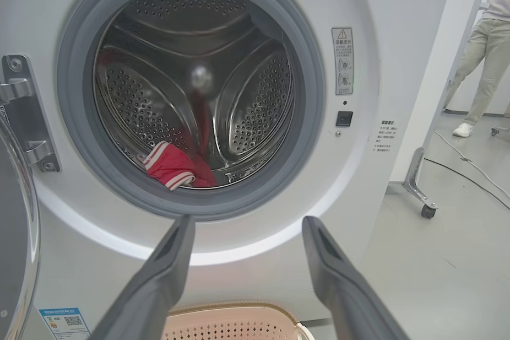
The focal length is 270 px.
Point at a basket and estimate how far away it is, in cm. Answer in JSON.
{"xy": [251, 330], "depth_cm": 48.3}
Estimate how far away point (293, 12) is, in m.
0.287
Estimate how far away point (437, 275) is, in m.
0.758
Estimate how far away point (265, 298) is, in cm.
49.7
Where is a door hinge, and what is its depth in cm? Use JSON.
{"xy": [14, 95], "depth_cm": 26.3}
